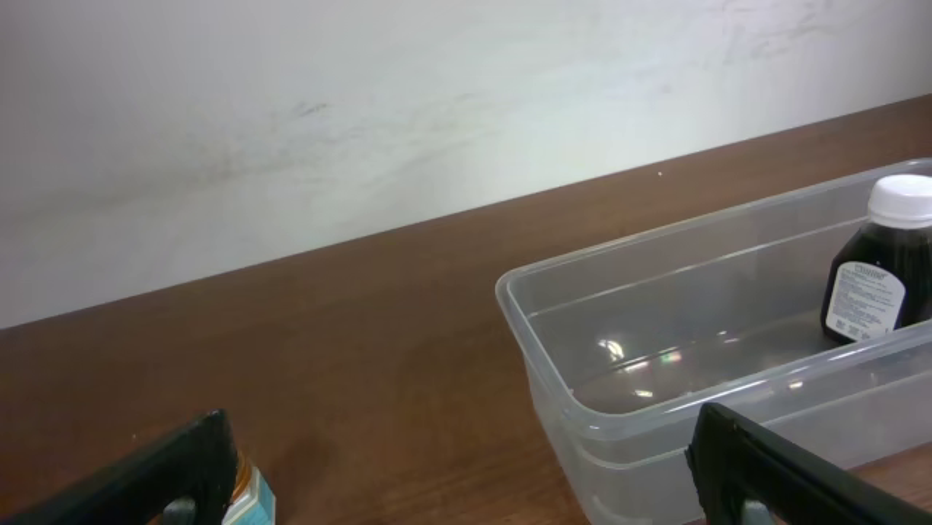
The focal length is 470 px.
gripper advance to level with the white cap:
17.8 centimetres
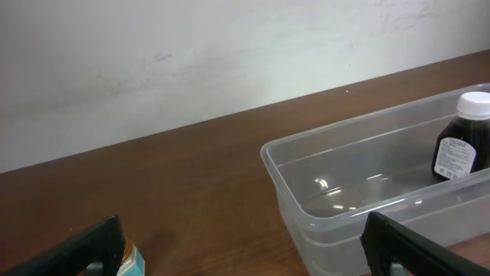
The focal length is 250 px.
gripper advance to level with the white cap:
17.8 centimetres
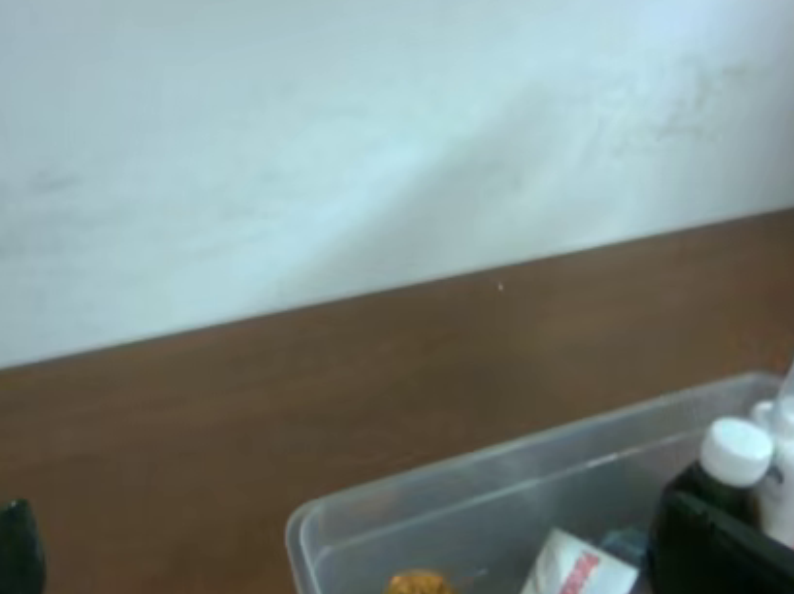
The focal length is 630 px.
gripper advance to level with the white cap near (734, 453):
18.6 centimetres
